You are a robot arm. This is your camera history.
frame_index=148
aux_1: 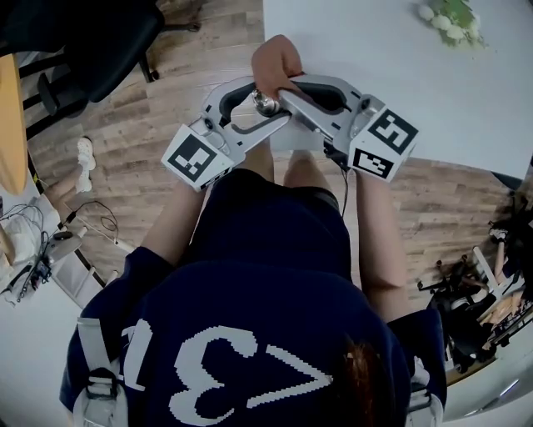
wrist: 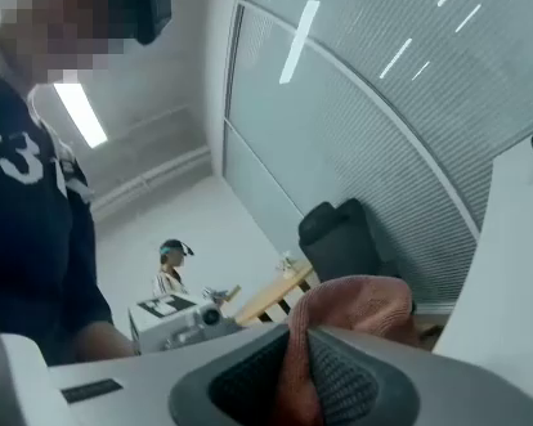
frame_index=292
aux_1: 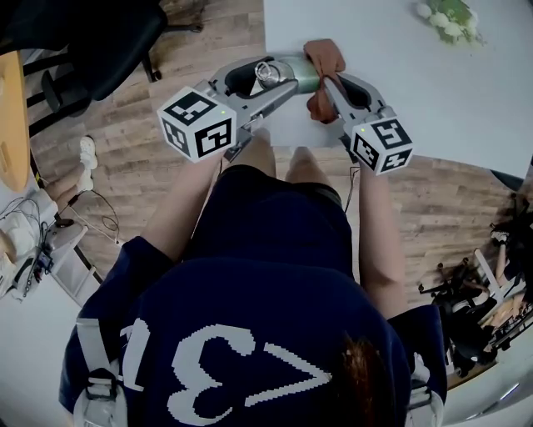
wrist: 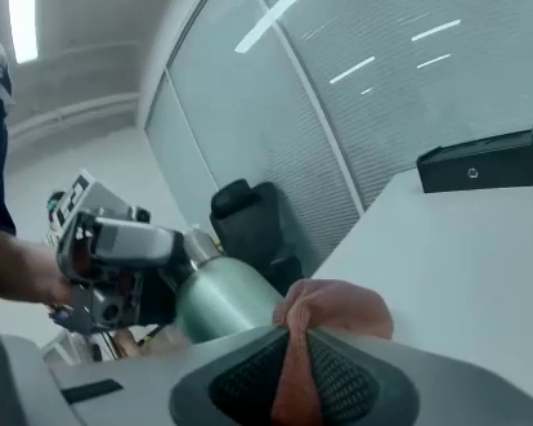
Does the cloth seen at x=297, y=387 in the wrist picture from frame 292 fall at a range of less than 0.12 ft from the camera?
No
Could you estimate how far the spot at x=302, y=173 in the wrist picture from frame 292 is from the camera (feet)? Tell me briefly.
Roughly 3.5 ft from the viewpoint.
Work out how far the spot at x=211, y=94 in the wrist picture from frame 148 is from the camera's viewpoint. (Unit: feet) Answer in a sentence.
That's 6.3 ft.
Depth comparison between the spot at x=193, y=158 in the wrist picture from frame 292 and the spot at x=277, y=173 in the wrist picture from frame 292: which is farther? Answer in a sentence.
The spot at x=193, y=158 in the wrist picture from frame 292 is deeper.
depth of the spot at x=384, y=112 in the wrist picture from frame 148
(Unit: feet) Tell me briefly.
2.3 ft.
